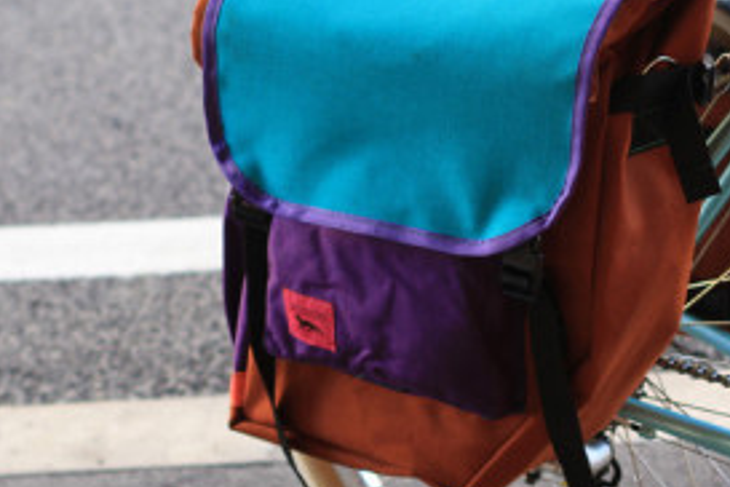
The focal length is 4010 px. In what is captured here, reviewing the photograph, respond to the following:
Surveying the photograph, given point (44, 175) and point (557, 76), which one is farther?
point (44, 175)

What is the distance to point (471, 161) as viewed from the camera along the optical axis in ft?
13.1

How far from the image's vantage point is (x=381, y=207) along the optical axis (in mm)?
4130

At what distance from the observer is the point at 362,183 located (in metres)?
4.16

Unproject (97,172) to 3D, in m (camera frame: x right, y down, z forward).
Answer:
(-0.56, -0.15, 8.35)

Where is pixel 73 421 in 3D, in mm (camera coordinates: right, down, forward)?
(-489, 298, 6752)

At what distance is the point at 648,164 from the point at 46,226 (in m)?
4.09

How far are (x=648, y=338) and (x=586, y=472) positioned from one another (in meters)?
0.22

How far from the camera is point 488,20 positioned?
12.8ft

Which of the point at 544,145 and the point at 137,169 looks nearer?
the point at 544,145

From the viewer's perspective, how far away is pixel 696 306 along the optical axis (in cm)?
499

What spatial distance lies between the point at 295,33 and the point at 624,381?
50 centimetres

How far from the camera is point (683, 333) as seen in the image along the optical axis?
4.92 m

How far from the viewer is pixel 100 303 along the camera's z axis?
7.43 metres

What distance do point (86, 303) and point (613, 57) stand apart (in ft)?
12.1

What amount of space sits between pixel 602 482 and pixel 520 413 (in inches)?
28.4

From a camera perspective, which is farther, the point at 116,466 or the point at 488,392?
the point at 116,466

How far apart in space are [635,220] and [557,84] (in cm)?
23

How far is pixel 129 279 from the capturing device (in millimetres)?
7560

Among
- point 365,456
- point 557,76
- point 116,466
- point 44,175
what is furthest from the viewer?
point 44,175

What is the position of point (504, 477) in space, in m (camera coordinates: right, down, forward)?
(0.15, 0.25, 4.30)

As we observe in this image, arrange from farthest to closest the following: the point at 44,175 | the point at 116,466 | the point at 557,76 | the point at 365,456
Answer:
1. the point at 44,175
2. the point at 116,466
3. the point at 365,456
4. the point at 557,76

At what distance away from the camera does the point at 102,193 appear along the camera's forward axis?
8.21m
